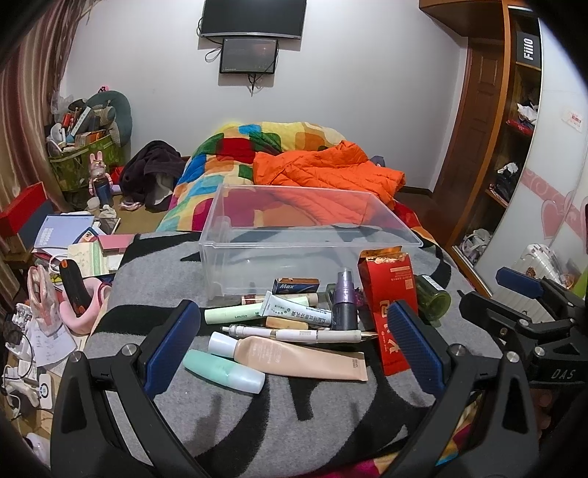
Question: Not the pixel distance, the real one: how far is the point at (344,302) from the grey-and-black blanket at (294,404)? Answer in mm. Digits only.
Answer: 109

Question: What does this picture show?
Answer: It shows a robot gripper over an assortment of small tubes, sticks and packets lying beside a clear plastic bin in a cluttered room.

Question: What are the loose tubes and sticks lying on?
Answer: They are lying on a grey blanket with black stripes.

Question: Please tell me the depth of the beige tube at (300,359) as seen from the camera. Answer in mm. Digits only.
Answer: 179

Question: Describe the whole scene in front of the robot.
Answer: A clear plastic bin sits on a grey and black striped blanket, with a pile of tubes, pen-like sticks and a red packet in front of it. Black gripper parts with blue pads reach in from the bottom and right edges. Behind are a colourful patchwork cover, a bright orange bundle of fabric, a screen on a pale wall and a wooden door, with clutter along the left side.

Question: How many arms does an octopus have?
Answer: Eight arms

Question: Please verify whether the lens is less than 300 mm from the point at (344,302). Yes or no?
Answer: Yes

